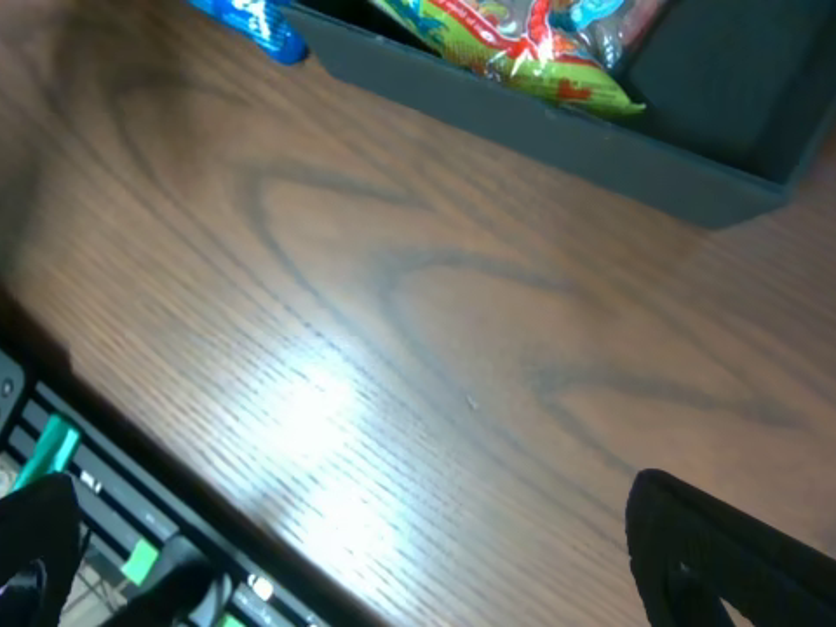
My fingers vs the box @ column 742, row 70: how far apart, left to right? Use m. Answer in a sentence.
The side-to-side move that centers the gripper on the box @ column 742, row 70 is 0.176m to the right.

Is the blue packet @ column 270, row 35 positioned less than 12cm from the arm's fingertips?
no

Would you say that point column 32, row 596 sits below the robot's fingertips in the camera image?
Yes.

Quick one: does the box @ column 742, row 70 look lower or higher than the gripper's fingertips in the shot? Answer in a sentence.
In the shot, the box @ column 742, row 70 appears higher than the gripper's fingertips.

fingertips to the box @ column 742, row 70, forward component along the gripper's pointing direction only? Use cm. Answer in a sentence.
Looking down the gripper's axis, the fingertips are behind the box @ column 742, row 70 by 20.1cm.

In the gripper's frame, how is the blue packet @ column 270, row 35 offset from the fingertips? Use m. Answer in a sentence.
The TCP reaches the blue packet @ column 270, row 35 after a tool-frame translation of 0.040m to the left, 0.080m up and 0.253m forward.

